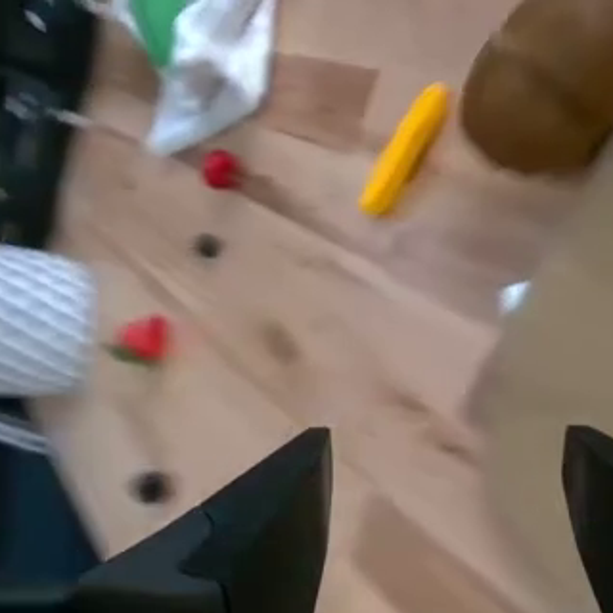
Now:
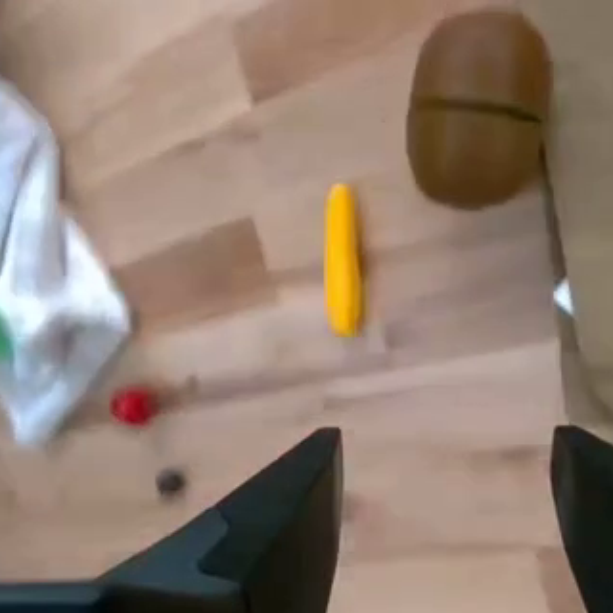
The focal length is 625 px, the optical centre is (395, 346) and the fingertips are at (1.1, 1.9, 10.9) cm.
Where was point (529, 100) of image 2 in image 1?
[596, 95]
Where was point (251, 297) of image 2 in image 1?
[337, 141]
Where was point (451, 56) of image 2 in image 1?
[548, 7]
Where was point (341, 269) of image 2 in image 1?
[394, 155]
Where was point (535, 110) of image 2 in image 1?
[601, 110]
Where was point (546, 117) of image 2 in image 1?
out of view
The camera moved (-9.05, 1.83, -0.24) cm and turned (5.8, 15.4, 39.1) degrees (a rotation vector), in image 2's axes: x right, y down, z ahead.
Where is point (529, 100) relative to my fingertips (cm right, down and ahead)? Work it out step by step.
Same point in image 1: (596, 95)
Lens distortion: small
With the camera's turn undone = (596, 95) rotated by (-5.8, -15.4, -39.1) degrees = (260, 152)
Shift in x = 260 - 529 = -269 px
Pixels from centre = 260 - 395 = -135 px
Depth = (focal length * move right - pixels from centre * move ahead) / shift = (625 * (-9.05) - (-135) * (-0.24)) / (-269) = (-5656.25 - 32.4) / (-269) = -5688.65 / (-269) = 21.1 cm
Right of the camera = (x - centre x) * depth / focal length = (529 - 395) * 21.1 / 625 = 4.5 cm
Down from the camera = (y - centre y) * depth / focal length = (100 - 346) * 21.1 / 625 = -8.3 cm
From the fingertips = (right, down, depth) - fingertips = (4.5, -8.3, 21.1) - (1.1, 1.9, 10.9) = (3.4, -10.2, 10.2) cm
Is that point where the fingertips would close? no
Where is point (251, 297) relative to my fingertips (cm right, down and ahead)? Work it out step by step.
Same point in image 1: (337, 141)
Lens distortion: small
With the camera's turn undone = (337, 141) rotated by (-5.8, -15.4, -39.1) degrees = (69, 335)
Shift in x = 69 - 251 = -182 px
Pixels from centre = 69 - 395 = -326 px
Depth = (focal length * move right - pixels from centre * move ahead) / shift = (625 * (-9.05) - (-326) * (-0.24)) / (-182) = (-5656.25 - 78.24) / (-182) = -5734.49 / (-182) = 31.5 cm
Right of the camera = (x - centre x) * depth / focal length = (251 - 395) * 31.5 / 625 = -7.3 cm
Down from the camera = (y - centre y) * depth / focal length = (297 - 346) * 31.5 / 625 = -2.5 cm
From the fingertips = (right, down, depth) - fingertips = (-7.3, -2.5, 31.5) - (1.1, 1.9, 10.9) = (-8.4, -4.4, 20.6) cm
Is that point where the fingertips would close? no
